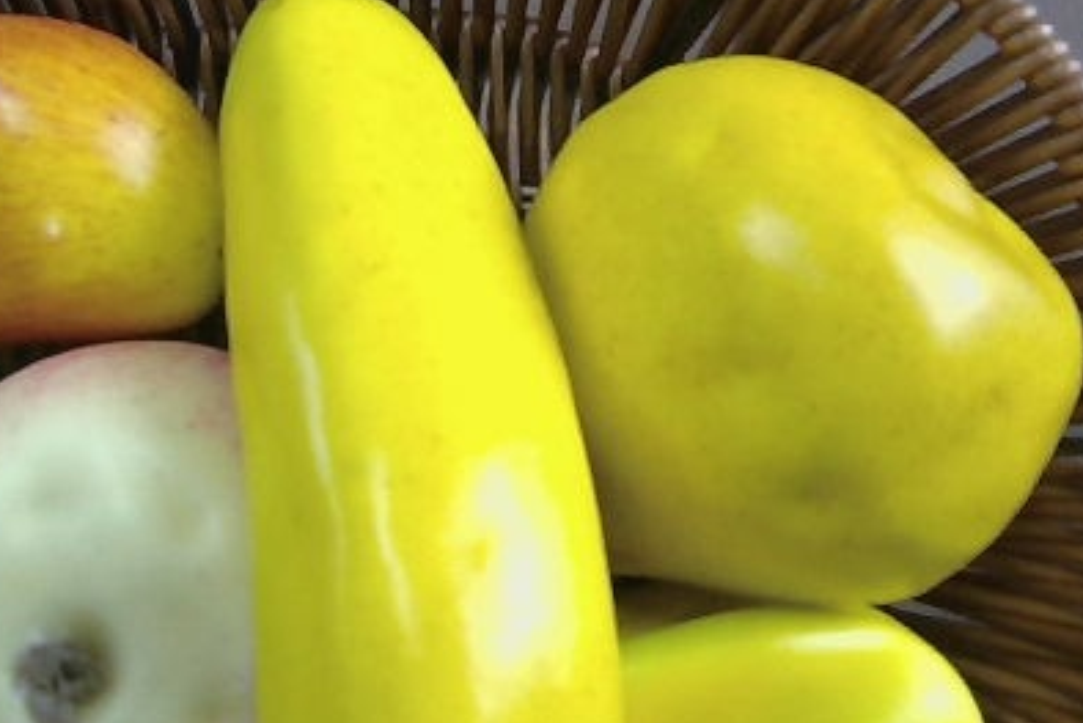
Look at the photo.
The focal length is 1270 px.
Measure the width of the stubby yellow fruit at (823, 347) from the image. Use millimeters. 65 millimeters.
